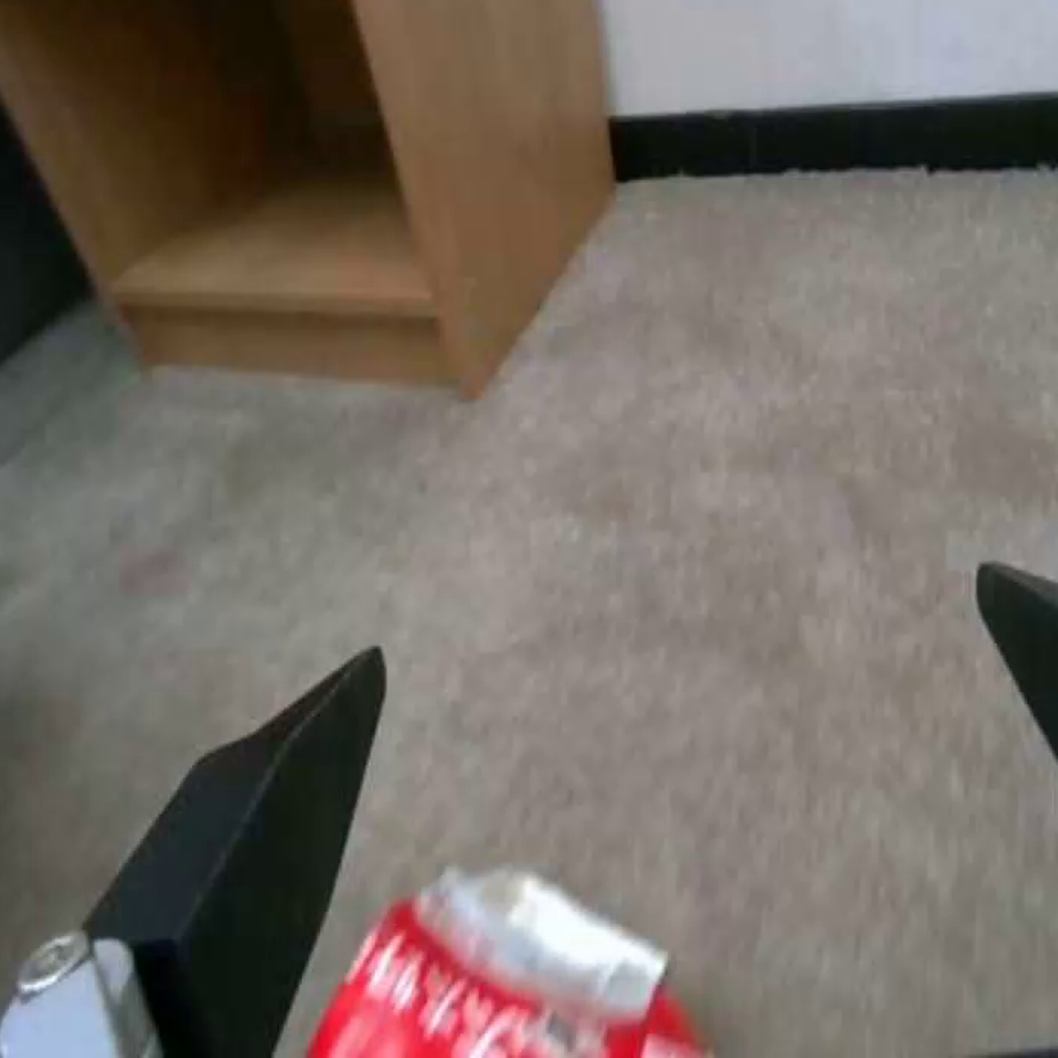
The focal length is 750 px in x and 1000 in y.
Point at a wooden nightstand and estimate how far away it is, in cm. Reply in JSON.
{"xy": [357, 191], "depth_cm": 70.7}
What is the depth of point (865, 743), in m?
0.333
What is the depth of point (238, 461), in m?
0.577
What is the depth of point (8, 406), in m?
0.704
